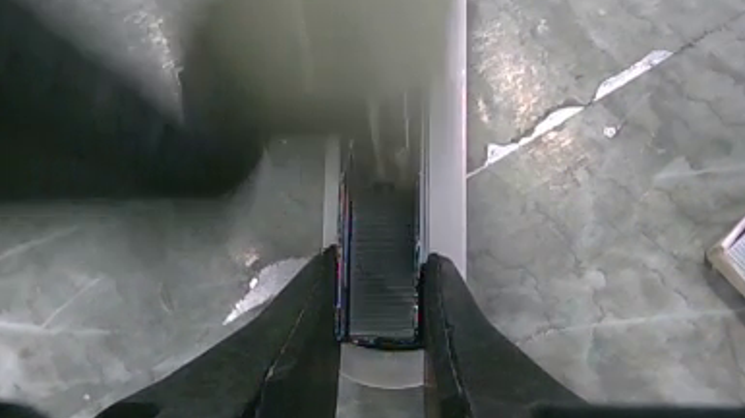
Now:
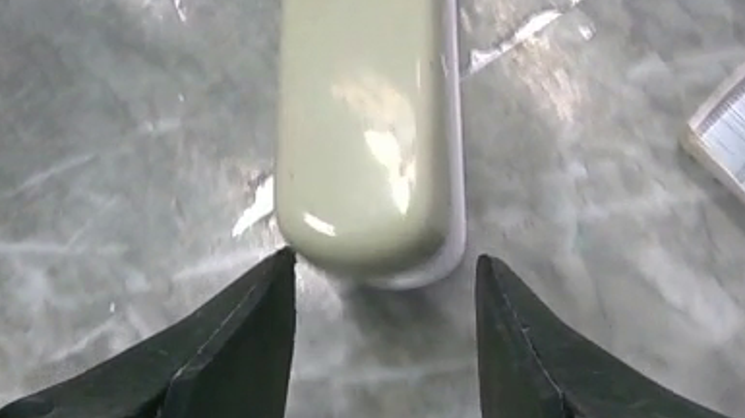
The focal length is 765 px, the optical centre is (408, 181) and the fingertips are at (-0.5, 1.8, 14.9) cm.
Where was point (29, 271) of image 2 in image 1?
[0, 351]
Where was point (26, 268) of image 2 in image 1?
out of view
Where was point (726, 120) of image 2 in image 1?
out of view
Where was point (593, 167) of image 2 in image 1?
[612, 275]
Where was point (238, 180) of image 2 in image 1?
[232, 267]
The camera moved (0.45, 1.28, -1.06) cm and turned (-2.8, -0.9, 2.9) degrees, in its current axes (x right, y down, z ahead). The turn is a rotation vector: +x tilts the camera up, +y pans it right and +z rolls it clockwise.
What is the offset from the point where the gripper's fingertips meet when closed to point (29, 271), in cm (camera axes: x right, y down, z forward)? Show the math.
Same point in image 1: (0, 351)
Lens distortion: small
Corrected for the turn = (0, 351) rotated by (2.8, 0.9, -2.9) degrees = (27, 331)
Parallax in y = 331 - 271 = 60 px
Pixels from centre = 331 - 181 = 150 px
Depth = (focal length * move down - pixels from centre * move ahead) / parallax = (765 * 1.28 - 150 * (-1.06)) / 60 = (979.2 - (-159)) / 60 = 1138.2 / 60 = 19.0 cm
Right of the camera = (x - centre x) * depth / focal length = (29 - 408) * 19.0 / 765 = -9.4 cm
Down from the camera = (y - centre y) * depth / focal length = (271 - 181) * 19.0 / 765 = 2.2 cm
Offset = (right, down, depth) - fingertips = (-9.4, 2.2, 19.0) - (-0.5, 1.8, 14.9) = (-8.9, 0.4, 4.1) cm
Between the fingers? no
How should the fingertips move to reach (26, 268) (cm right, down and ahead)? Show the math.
Same point in image 1: out of view, so can't triangulate
Depth ~ 18.8 cm
Right of the camera = (x - centre x) * depth / focal length = (26 - 408) * 18.8 / 765 = -9.4 cm
Down from the camera = (y - centre y) * depth / focal length = (268 - 181) * 18.8 / 765 = 2.1 cm
Offset = (right, down, depth) - fingertips = (-9.4, 2.1, 18.8) - (-0.5, 1.8, 14.9) = (-8.9, 0.3, 3.9) cm
Between the fingers? no
